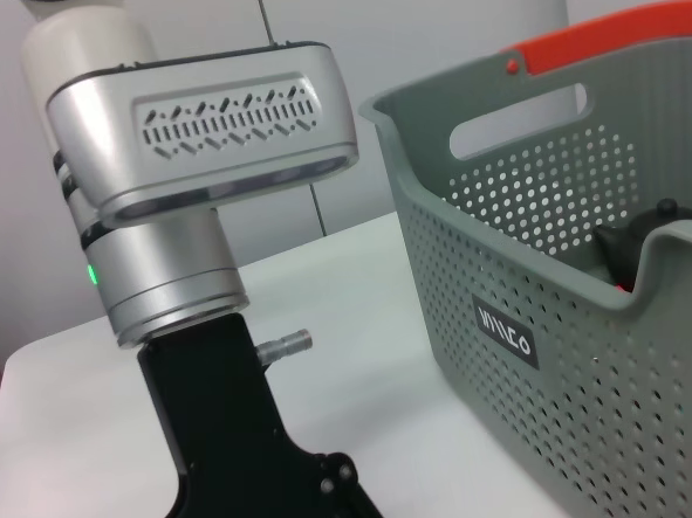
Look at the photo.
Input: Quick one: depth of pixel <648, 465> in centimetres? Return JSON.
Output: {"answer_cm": 27.4}
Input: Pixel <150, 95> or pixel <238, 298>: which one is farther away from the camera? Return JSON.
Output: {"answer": "pixel <238, 298>"}
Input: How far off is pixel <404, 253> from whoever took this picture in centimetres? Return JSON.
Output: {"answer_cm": 69.1}
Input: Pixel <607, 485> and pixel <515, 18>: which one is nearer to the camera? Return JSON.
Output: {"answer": "pixel <607, 485>"}
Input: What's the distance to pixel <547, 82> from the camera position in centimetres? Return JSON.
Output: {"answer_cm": 50.2}
